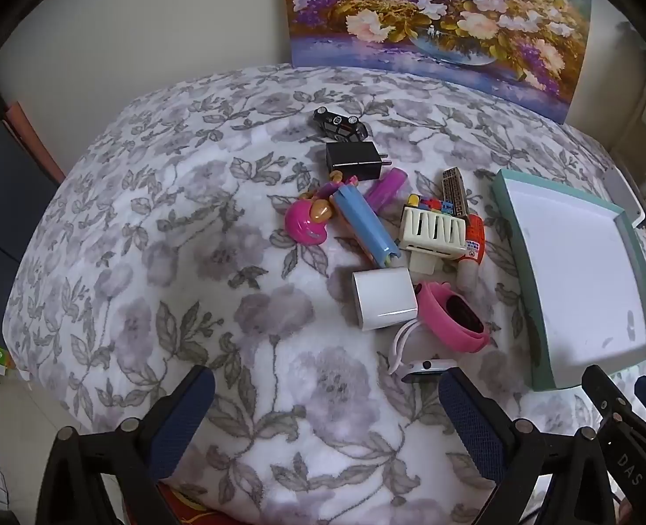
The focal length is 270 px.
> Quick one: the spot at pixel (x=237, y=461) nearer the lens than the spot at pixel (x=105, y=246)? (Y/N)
Y
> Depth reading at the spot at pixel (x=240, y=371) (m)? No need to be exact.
0.19 m
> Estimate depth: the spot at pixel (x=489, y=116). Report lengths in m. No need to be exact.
0.34 m
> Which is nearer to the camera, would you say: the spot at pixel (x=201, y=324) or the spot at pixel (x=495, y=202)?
the spot at pixel (x=201, y=324)
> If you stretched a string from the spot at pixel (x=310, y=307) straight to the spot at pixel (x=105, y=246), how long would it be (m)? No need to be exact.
0.29 m
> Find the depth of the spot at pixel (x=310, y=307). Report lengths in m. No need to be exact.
0.21 m
